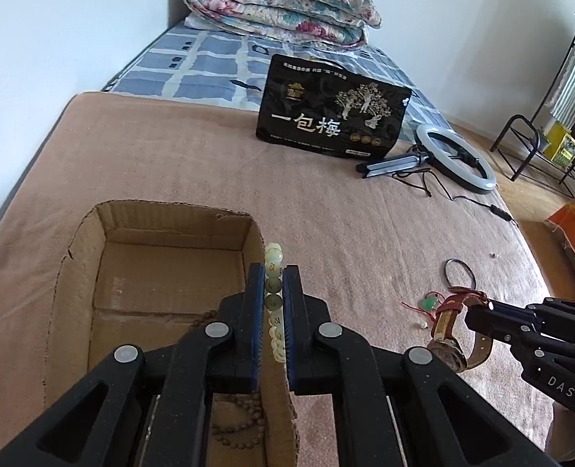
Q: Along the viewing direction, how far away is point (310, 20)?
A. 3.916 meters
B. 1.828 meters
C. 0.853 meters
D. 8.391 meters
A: C
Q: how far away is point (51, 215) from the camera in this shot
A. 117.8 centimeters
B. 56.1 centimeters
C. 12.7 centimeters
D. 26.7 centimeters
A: D
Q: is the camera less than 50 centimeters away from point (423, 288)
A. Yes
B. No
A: A
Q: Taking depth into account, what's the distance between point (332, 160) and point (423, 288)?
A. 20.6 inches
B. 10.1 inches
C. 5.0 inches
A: B
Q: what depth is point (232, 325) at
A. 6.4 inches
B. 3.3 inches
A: B
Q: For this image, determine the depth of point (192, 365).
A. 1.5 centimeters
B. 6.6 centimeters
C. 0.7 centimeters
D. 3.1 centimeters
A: B
